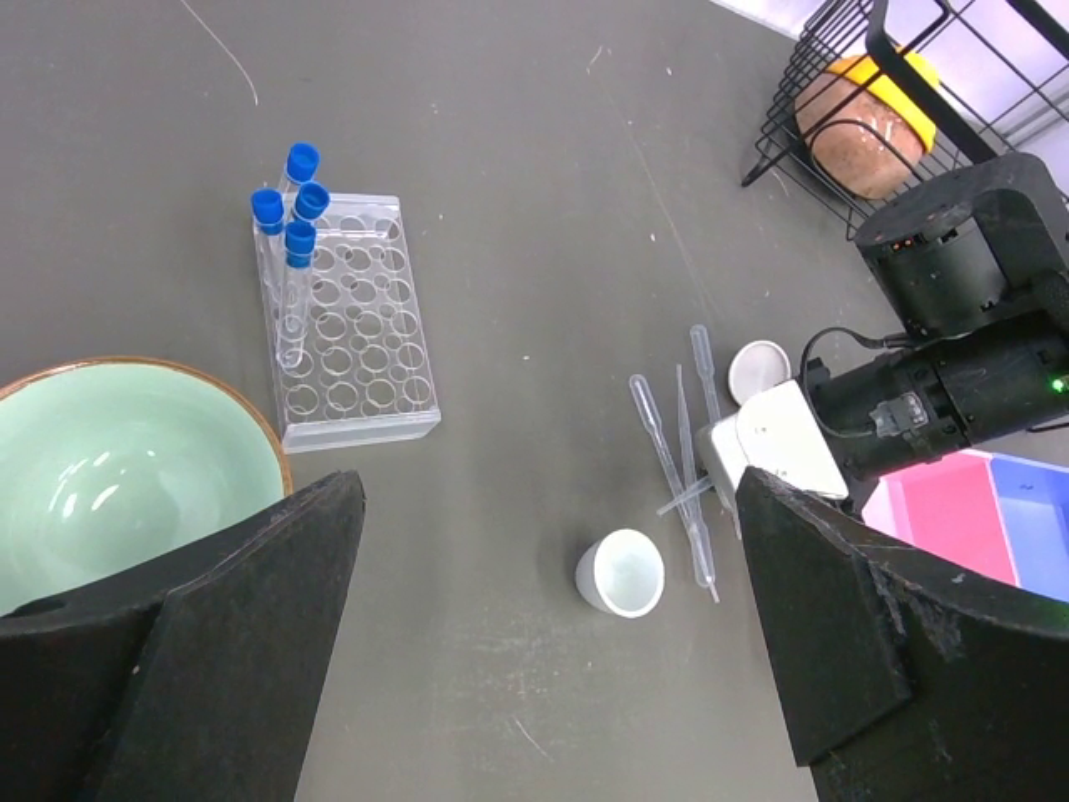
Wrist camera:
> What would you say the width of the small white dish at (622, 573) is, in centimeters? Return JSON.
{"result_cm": 4.7}
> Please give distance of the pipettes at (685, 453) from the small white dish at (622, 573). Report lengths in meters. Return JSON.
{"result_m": 0.108}
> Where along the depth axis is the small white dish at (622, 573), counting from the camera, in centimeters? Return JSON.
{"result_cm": 37.1}
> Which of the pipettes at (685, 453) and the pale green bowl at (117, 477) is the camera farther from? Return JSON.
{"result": "pipettes"}
